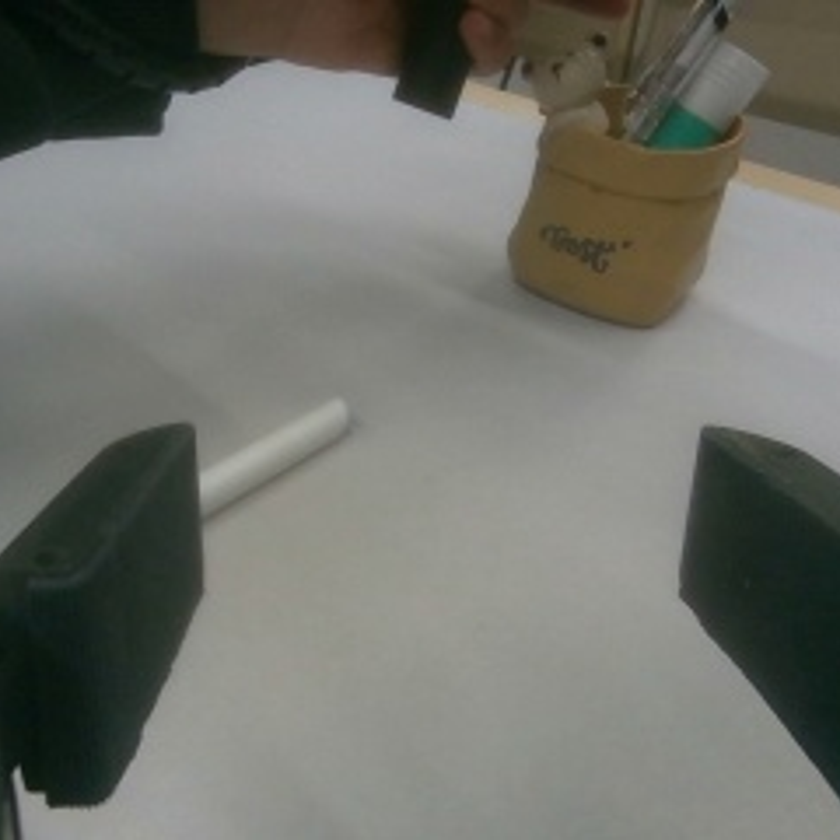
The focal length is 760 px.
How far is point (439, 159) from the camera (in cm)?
47.1
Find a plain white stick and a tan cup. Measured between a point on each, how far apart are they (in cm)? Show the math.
Plain white stick: at (243, 474), depth ≈ 23.9 cm
Tan cup: at (607, 239), depth ≈ 29.9 cm
Difference in the image plane ≈ 15.9 cm
Depth difference = 29.9 − 23.9 = 6.0 cm
Total distance = √(difference in the image plane² + depth difference²) = √(15.9² + 6.0²) = 17.0 cm
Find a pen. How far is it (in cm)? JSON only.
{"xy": [670, 71], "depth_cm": 28.6}
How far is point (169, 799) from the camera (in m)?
0.169
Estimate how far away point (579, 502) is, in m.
0.243
